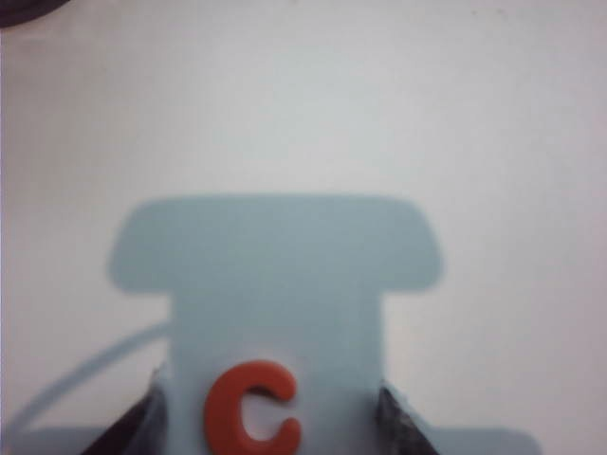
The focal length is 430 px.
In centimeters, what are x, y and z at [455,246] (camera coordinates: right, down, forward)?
(3.7, 0.5, 10.9)

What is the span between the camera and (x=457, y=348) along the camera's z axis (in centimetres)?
10.5

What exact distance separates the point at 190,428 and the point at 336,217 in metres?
0.062

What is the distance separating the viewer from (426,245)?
0.109 metres

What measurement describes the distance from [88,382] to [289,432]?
50 mm

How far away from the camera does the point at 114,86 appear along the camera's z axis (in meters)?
0.116

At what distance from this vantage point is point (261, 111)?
115 millimetres

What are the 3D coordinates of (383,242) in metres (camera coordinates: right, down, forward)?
(0.019, 0.004, 0.109)

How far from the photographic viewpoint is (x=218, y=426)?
10.1 cm

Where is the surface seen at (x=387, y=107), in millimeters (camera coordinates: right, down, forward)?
(21, -31, 115)

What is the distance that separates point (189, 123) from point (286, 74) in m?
0.029

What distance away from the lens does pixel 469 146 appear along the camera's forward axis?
113mm

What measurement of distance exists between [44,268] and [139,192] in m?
0.030

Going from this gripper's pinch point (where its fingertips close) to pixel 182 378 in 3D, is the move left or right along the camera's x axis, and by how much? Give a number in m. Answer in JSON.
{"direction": "left", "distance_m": 0.021}

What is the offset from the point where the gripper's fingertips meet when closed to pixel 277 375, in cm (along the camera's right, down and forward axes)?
(0.1, -0.1, 0.7)

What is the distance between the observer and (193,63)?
0.384 feet

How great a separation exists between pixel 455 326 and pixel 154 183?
0.275 feet

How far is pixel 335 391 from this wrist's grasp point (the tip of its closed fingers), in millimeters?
17

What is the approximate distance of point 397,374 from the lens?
104mm

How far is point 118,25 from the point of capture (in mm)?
119

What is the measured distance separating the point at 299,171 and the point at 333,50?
0.114 feet
